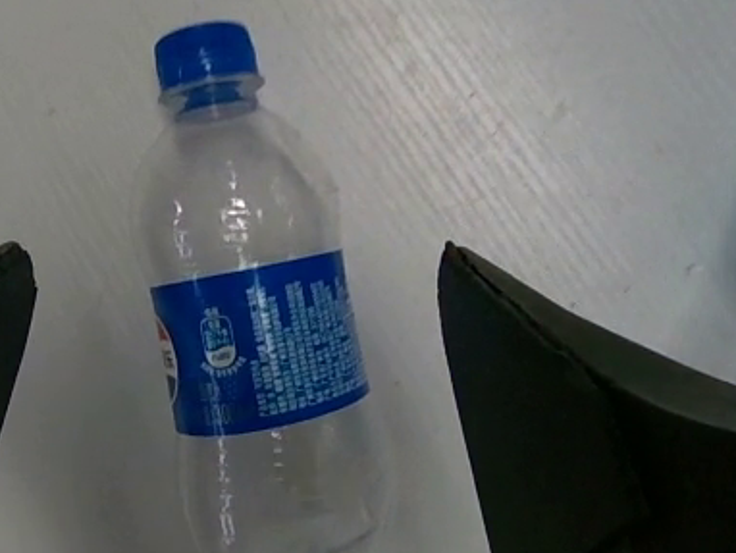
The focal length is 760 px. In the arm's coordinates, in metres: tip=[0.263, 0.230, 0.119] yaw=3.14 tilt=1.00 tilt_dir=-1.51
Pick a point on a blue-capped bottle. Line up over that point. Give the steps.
Blue-capped bottle: at (286, 482)
Where the gripper would land: (257, 261)
Offset right in the picture ≈ 0.007 m
Offset up in the picture ≈ -0.057 m
Picture right, in the arm's axes = (cos(yaw), sin(yaw)) = (cos(3.14), sin(3.14)) = (-1.000, 0.002)
Picture up, in the arm's axes = (-sin(yaw), cos(yaw)) = (-0.002, -1.000)
Move = offset right × picture right + offset up × picture up = 0.007 × (-1.000, 0.002) + (-0.057) × (-0.002, -1.000) = (-0.007, 0.057) m
Target = tip + move = (0.263, 0.230) + (-0.007, 0.057) = (0.256, 0.287) m
Distance to move = √((-0.007)² + 0.057²) = 0.057 m
Lined up already (within 0.02 m)? 0.057 ≥ 0.02, so no
